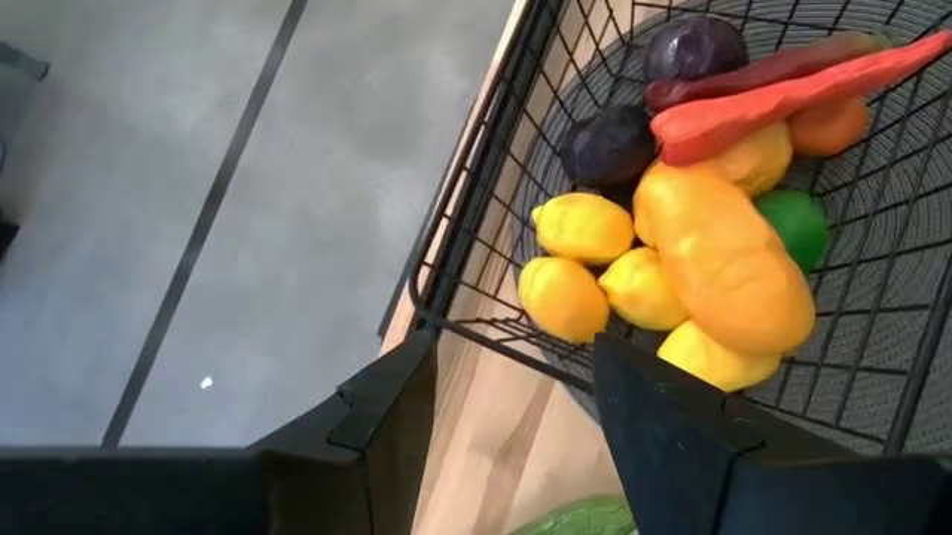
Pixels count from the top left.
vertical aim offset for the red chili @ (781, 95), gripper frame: up: 0.057 metres
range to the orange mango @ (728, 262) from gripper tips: 0.179 metres
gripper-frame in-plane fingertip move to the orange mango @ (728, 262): right: 0.116 metres, down: 0.023 metres
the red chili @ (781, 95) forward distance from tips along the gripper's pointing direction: 0.185 metres
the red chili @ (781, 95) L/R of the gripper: right
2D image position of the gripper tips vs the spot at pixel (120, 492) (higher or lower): higher
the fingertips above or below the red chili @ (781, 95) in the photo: below
